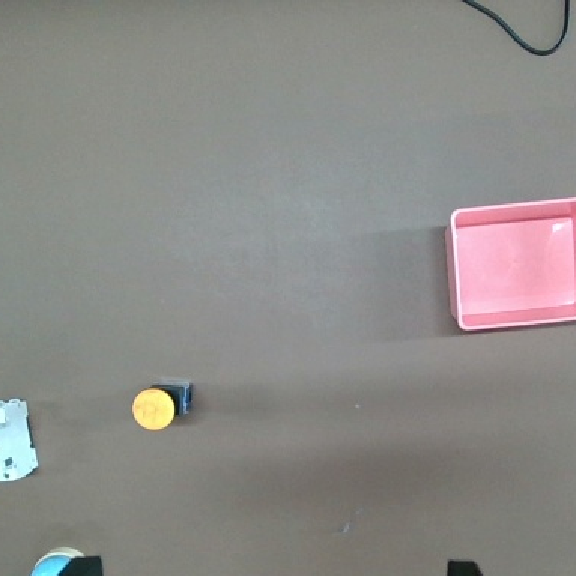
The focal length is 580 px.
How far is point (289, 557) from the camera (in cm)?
63.5
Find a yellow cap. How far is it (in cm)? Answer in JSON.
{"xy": [154, 406], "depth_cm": 54.8}
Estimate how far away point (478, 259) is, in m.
0.591
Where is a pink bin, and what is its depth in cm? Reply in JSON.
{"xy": [531, 263], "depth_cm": 59.0}
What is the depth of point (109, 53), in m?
0.578
